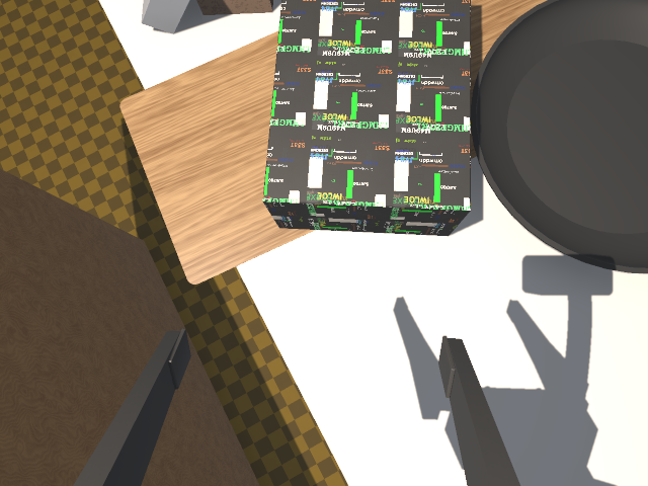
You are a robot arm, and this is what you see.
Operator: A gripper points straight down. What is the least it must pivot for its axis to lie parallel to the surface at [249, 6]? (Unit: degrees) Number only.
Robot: 0
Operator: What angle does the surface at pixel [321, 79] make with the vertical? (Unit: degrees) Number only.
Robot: 90
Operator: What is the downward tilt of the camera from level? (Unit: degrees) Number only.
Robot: 77
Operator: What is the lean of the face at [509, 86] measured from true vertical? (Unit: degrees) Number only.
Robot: 68
